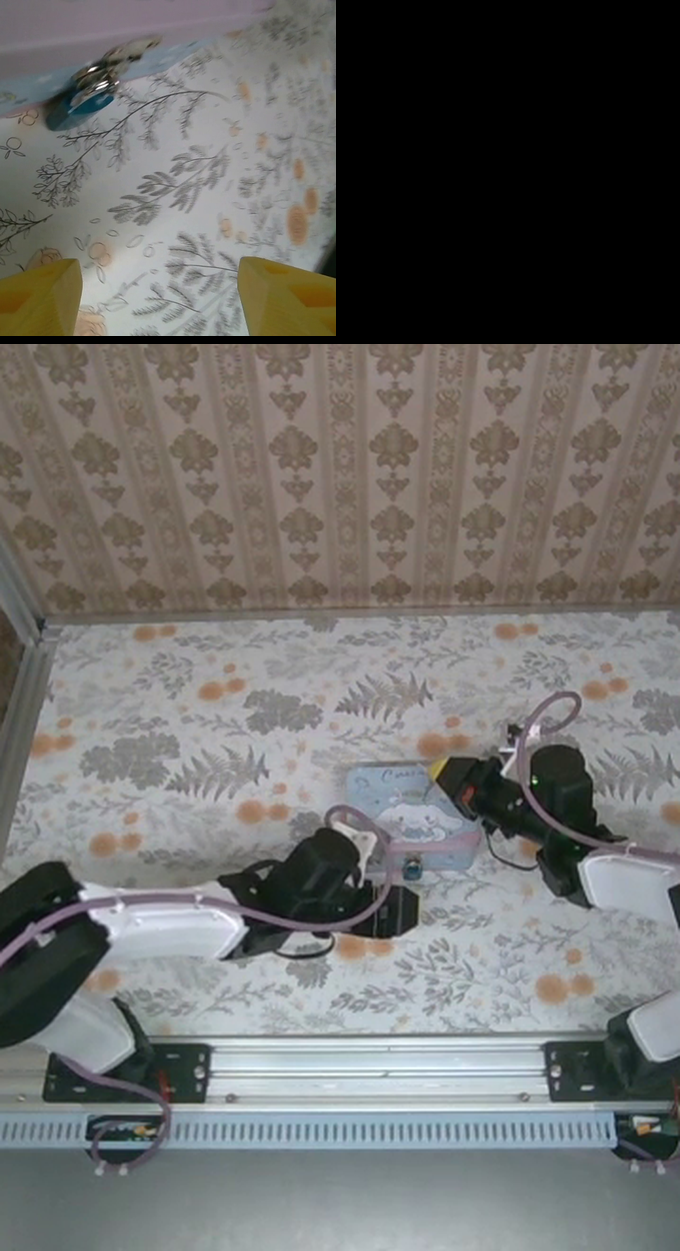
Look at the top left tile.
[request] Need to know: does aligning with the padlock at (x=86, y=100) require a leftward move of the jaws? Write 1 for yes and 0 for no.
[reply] 1
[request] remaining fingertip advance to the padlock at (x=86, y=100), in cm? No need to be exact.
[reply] About 4 centimetres
